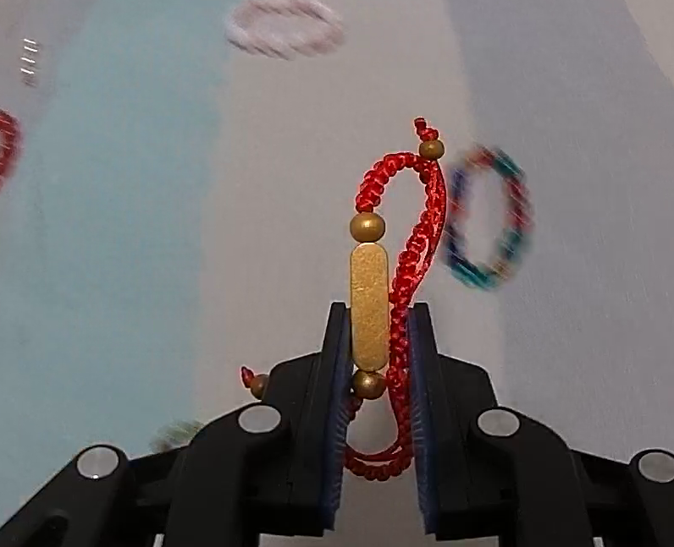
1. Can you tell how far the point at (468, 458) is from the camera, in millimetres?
Approximately 72 mm.
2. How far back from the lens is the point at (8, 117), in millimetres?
329 mm or so.
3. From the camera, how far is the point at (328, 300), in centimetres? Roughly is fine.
26 cm from the camera.
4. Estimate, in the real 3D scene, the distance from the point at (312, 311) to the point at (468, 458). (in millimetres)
That's roughly 187 mm.
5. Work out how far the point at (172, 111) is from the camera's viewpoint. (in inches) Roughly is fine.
Close to 12 in.
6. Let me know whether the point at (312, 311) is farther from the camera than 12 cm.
yes
